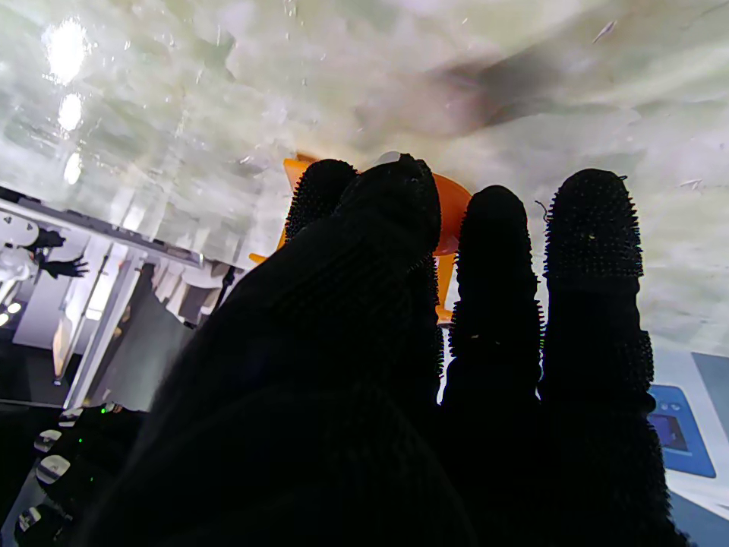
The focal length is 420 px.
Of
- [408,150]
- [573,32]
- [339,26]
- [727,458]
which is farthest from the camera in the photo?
[727,458]

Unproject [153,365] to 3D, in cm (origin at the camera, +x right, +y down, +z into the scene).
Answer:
(-88.0, 38.6, 178.6)

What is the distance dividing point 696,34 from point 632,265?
0.048 m

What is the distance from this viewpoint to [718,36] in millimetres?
76

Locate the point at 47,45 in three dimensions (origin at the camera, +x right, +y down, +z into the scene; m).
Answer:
(-0.125, -0.090, 0.168)

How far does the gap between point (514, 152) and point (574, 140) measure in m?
0.021

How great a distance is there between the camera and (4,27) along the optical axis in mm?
164

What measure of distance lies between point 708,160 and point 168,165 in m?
0.290

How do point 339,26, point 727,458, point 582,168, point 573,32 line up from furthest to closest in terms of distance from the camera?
1. point 727,458
2. point 582,168
3. point 339,26
4. point 573,32

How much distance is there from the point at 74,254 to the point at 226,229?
2.156 metres

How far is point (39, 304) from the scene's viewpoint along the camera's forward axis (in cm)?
406.7

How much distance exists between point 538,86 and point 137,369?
2178 millimetres

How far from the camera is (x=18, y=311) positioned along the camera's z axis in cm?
407.7

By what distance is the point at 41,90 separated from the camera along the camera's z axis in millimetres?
218

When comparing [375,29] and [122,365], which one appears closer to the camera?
[375,29]

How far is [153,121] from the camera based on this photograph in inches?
8.48

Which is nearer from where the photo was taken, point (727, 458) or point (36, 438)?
point (36, 438)

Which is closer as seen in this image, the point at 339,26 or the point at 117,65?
the point at 339,26

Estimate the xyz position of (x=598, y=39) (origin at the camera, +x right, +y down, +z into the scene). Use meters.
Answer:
(0.050, -0.050, 0.086)

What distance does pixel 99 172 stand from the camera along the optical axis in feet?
1.220

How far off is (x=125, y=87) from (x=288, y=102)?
8.3 cm

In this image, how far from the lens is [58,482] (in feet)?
0.717

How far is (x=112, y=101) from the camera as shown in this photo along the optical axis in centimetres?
20.4
